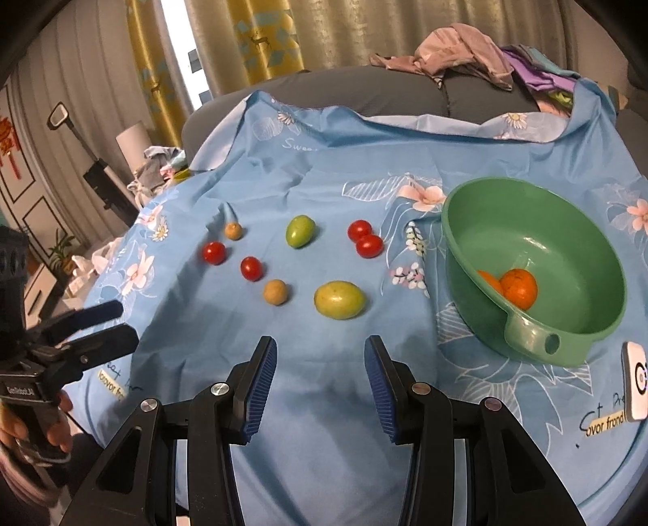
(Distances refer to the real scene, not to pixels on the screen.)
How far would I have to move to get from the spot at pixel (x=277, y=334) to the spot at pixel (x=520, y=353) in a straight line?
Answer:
21.4 cm
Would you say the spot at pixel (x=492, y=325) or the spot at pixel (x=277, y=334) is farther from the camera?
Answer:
The spot at pixel (x=277, y=334)
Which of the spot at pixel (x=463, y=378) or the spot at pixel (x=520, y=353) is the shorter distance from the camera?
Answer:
The spot at pixel (x=520, y=353)
